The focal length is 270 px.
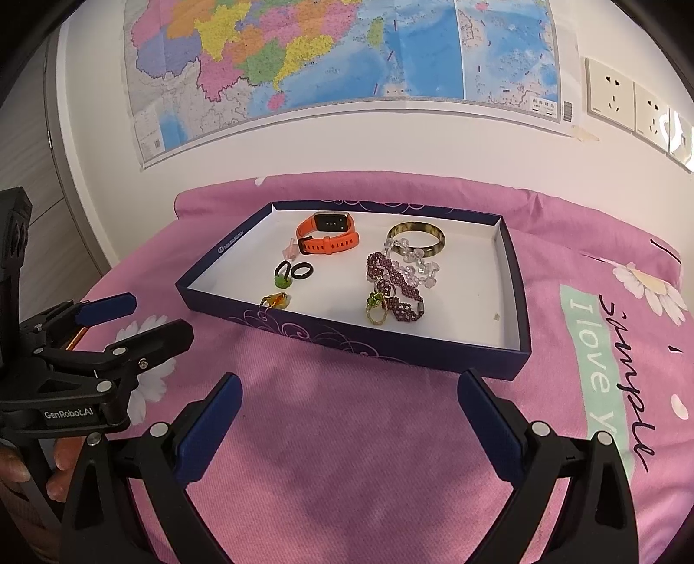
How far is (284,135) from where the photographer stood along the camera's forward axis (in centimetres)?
36.1

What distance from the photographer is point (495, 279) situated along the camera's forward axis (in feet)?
0.72

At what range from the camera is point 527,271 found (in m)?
0.22

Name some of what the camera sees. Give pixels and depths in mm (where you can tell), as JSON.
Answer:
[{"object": "orange watch", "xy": [328, 236]}, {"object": "tortoiseshell bangle", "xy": [416, 239]}, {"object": "shallow dark-blue box", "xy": [356, 342], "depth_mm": 170}, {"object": "amber ring", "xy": [275, 300]}, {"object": "purple beaded bracelet", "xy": [397, 288]}]

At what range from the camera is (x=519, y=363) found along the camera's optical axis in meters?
0.13

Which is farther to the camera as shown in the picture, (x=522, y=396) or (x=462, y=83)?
(x=462, y=83)

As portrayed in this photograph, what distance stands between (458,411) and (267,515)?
125 mm

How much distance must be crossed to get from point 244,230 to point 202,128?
316mm

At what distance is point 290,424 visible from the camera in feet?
0.48

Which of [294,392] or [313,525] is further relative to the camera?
[294,392]

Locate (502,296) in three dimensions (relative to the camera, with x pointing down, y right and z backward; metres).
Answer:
(-0.003, 0.132, -0.201)

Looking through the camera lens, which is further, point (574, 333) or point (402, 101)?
point (402, 101)

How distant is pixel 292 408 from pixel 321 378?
29 mm

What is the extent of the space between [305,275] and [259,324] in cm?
7.0

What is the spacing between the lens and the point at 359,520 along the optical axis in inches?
3.94

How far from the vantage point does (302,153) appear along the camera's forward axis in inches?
14.74

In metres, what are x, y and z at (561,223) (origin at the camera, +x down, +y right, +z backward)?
(-0.104, 0.291, -0.265)

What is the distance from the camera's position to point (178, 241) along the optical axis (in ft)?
1.26
